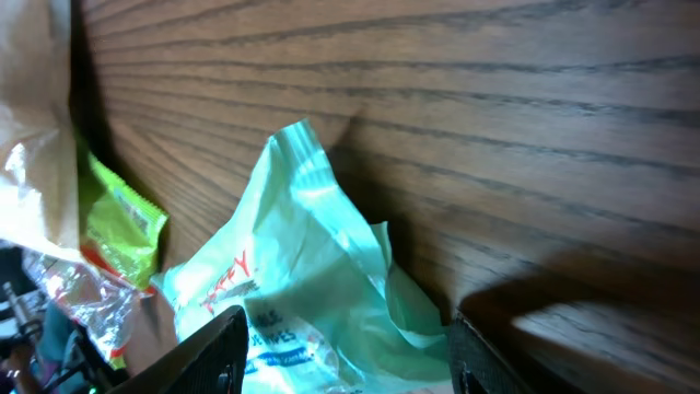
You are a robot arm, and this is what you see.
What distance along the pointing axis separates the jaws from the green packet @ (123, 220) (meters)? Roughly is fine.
0.13 m
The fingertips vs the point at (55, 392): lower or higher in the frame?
higher
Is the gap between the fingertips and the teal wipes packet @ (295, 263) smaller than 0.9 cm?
no
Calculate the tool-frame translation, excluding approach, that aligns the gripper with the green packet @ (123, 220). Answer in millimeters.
left by 144 mm / down by 37 mm
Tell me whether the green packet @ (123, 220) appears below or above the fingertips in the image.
above
